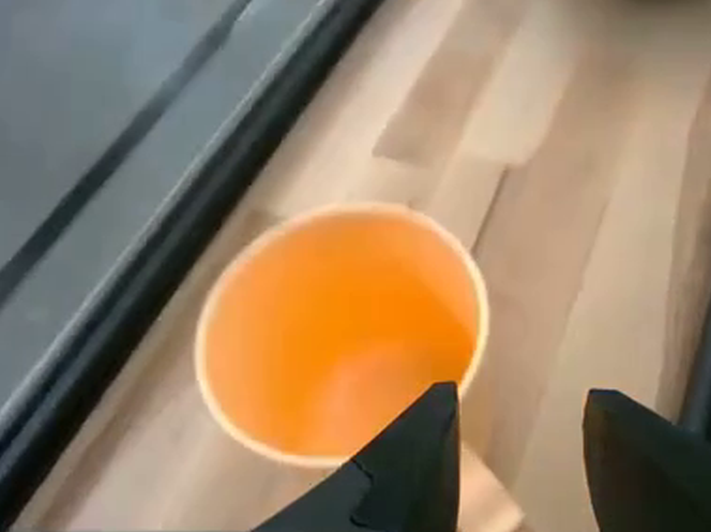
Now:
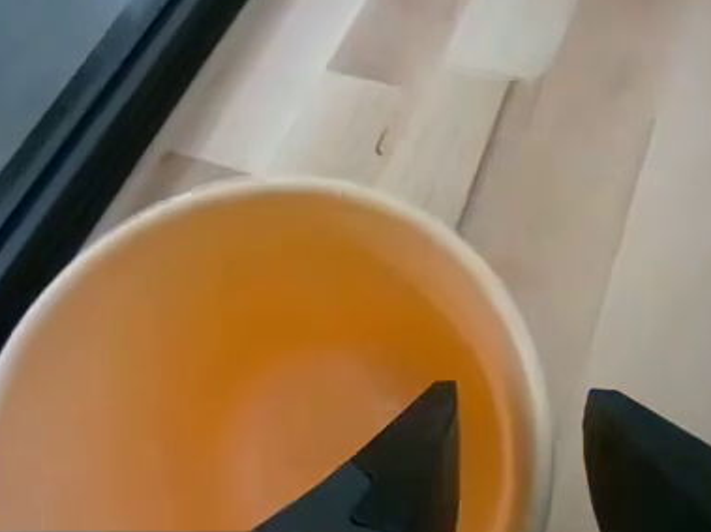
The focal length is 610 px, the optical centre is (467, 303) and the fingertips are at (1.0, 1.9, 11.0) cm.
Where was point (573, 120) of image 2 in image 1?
[550, 197]
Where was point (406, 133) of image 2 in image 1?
[430, 202]
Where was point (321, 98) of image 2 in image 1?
[367, 175]
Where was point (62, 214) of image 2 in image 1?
[188, 240]
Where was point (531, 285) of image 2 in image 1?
[517, 312]
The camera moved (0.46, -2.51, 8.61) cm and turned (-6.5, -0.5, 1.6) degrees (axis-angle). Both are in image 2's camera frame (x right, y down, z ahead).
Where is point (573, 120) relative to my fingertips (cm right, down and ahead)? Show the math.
Same point in image 1: (550, 197)
Lens distortion: small
Without the rotation = (550, 197) rotated by (6.5, 0.5, -1.6) degrees = (554, 121)
Shift in x = 554 - 573 = -19 px
Pixels from centre = 554 - 467 = 87 px
Depth = (focal length * move right - pixels from centre * move ahead) / shift = (610 * 0.46 - 87 * 8.61) / (-19) = (280.6 - 749.07) / (-19) = -468.47 / (-19) = 24.7 cm
Right of the camera = (x - centre x) * depth / focal length = (573 - 467) * 24.7 / 610 = 4.3 cm
Down from the camera = (y - centre y) * depth / focal length = (120 - 303) * 24.7 / 610 = -7.4 cm
Offset = (right, down, depth) - fingertips = (4.3, -7.4, 24.7) - (1.0, 1.9, 11.0) = (3.3, -9.3, 13.7) cm
Between the fingers? no
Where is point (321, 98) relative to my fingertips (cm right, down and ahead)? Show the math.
Same point in image 1: (367, 175)
Lens distortion: small
Without the rotation = (367, 175) rotated by (6.5, 0.5, -1.6) degrees = (365, 104)
Shift in x = 365 - 321 = 44 px
Pixels from centre = 365 - 467 = -102 px
Depth = (focal length * move right - pixels from centre * move ahead) / shift = (610 * 0.46 - (-102) * 8.61) / 44 = (280.6 - (-878.22)) / 44 = 1158.82 / 44 = 26.3 cm
Right of the camera = (x - centre x) * depth / focal length = (321 - 467) * 26.3 / 610 = -6.3 cm
Down from the camera = (y - centre y) * depth / focal length = (98 - 303) * 26.3 / 610 = -8.8 cm
Offset = (right, down, depth) - fingertips = (-6.3, -8.8, 26.3) - (1.0, 1.9, 11.0) = (-7.3, -10.7, 15.3) cm
Between the fingers? no
